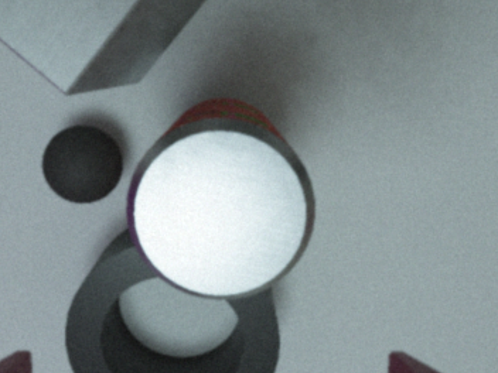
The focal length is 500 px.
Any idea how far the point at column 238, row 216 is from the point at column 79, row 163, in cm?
11.1
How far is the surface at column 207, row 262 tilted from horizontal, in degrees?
0
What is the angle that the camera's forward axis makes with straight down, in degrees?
14
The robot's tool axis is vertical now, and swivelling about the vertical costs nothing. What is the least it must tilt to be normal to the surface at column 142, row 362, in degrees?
90
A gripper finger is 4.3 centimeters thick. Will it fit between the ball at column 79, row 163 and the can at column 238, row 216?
No
